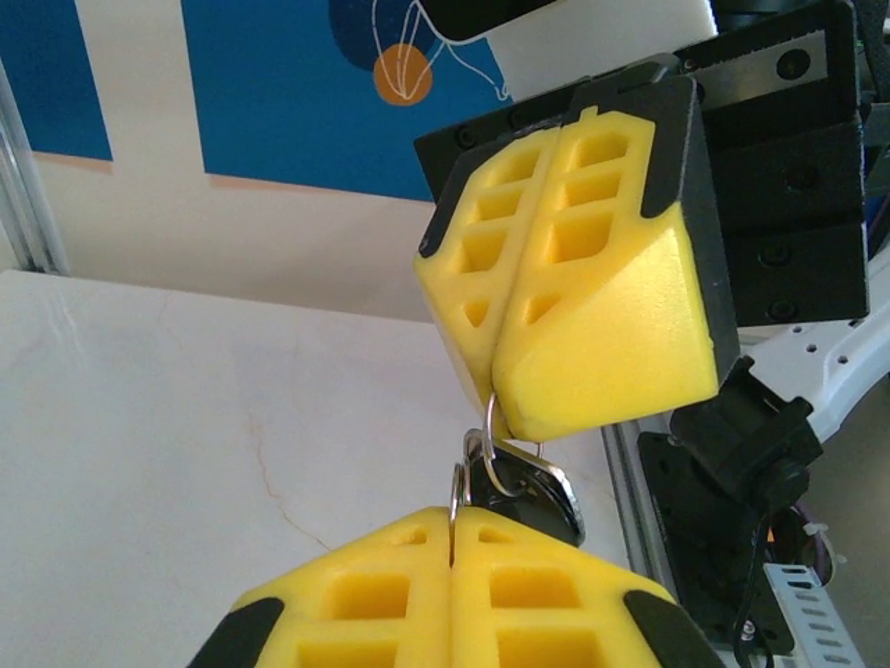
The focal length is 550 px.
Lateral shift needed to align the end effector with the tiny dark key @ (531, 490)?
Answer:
0.013 m to the right
